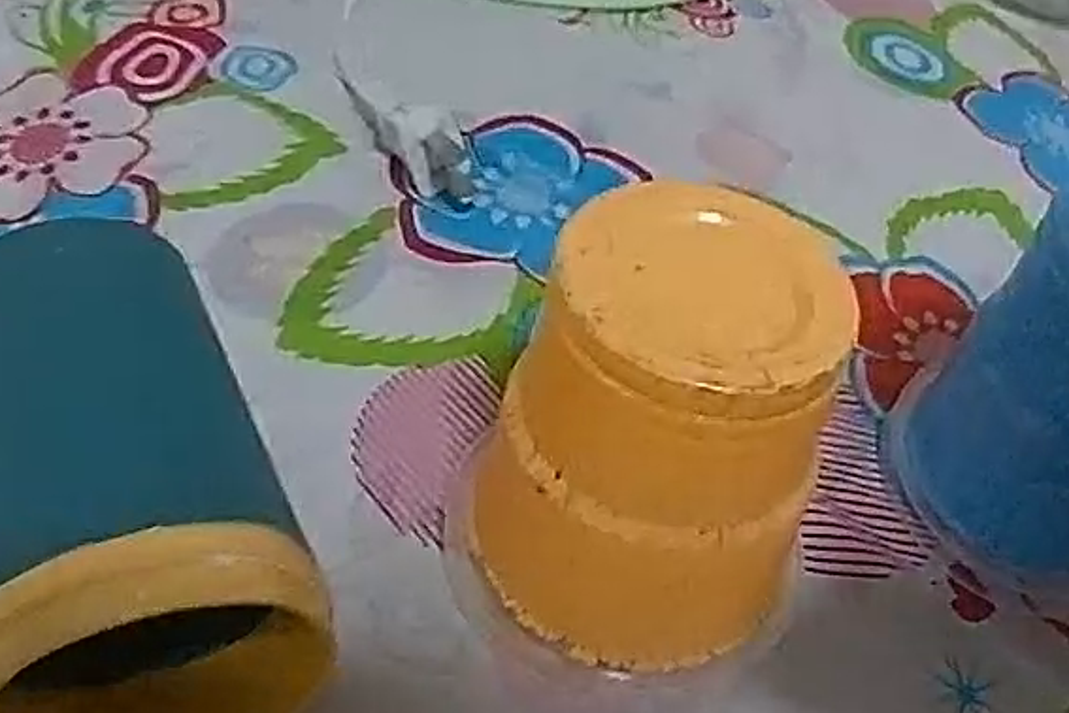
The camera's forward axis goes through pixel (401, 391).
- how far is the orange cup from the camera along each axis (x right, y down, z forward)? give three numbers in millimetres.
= (37, 6, 189)
